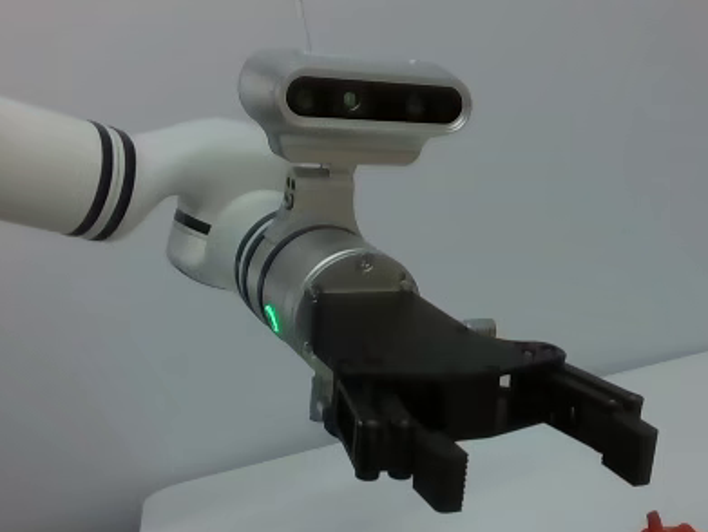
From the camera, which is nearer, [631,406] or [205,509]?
[631,406]

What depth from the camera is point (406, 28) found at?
0.856m

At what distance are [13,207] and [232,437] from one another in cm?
42.4

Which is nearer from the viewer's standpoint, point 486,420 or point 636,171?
point 486,420

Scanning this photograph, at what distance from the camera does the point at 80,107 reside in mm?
839

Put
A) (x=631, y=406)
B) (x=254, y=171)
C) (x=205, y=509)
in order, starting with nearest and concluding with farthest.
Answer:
(x=631, y=406)
(x=254, y=171)
(x=205, y=509)

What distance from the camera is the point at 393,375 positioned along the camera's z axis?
0.377 m

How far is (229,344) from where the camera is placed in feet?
2.898

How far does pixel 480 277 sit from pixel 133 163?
42.9cm

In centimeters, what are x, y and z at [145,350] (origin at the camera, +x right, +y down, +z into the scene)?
(-16.3, 6.6, 87.4)

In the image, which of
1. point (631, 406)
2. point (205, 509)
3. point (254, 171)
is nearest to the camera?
point (631, 406)

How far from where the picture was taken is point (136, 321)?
0.869m

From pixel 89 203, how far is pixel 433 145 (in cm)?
40.8

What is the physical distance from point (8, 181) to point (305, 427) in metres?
0.453

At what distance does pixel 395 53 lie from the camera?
2.818 feet

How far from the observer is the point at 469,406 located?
380 millimetres

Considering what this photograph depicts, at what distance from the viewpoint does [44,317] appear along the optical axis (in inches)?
33.73

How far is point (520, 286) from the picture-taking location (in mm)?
905

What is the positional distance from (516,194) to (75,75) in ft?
1.151

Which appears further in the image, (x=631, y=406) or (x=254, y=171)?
(x=254, y=171)

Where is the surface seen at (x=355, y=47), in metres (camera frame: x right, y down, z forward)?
(0.002, -0.168, 0.855)

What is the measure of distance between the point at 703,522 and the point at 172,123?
485mm

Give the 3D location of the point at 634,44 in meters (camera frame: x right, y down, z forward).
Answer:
(0.226, -0.179, 0.879)
